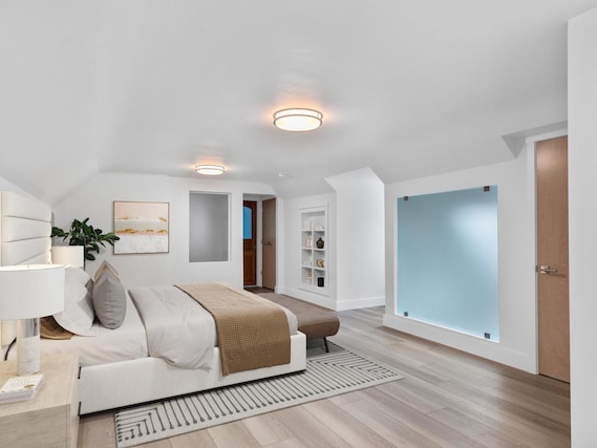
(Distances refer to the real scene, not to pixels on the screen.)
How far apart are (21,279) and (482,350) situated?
159 inches

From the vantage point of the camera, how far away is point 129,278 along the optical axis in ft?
20.7

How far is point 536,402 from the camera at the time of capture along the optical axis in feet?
9.50

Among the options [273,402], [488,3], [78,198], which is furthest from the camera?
[78,198]

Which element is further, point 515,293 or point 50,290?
point 515,293

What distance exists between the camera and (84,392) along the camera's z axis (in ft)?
8.40

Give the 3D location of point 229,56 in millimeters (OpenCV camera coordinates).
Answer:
(-404, -979, 2183)

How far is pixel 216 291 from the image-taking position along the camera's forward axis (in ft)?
14.3

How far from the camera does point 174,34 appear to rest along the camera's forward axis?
1.92 m

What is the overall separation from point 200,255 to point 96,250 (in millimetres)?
1937

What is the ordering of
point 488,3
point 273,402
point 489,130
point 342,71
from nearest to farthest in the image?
1. point 488,3
2. point 342,71
3. point 273,402
4. point 489,130

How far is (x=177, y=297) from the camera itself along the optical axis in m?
3.88

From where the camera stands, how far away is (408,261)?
16.6 ft

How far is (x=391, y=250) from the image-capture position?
5247 mm

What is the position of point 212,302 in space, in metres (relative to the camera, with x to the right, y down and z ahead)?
(-0.84, 0.76, 3.63)

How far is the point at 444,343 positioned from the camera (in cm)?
439

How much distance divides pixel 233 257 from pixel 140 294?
11.0 ft

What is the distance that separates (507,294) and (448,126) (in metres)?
1.77

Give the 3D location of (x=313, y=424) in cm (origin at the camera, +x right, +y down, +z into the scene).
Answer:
(10, 136, 254)

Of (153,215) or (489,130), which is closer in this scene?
(489,130)

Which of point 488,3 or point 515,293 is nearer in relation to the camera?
point 488,3

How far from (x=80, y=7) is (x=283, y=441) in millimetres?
2445

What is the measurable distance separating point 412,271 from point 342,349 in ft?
5.02
